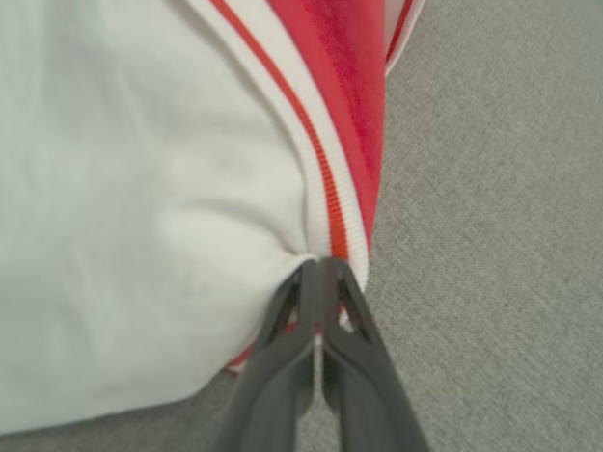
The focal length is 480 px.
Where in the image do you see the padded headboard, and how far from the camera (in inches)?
This image doesn't seem to have a padded headboard in it.
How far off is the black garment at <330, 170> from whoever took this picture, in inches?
I can't spot any black garment.
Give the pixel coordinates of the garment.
<69, 159>
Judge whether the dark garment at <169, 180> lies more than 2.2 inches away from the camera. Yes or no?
This photo doesn't show any dark garment.
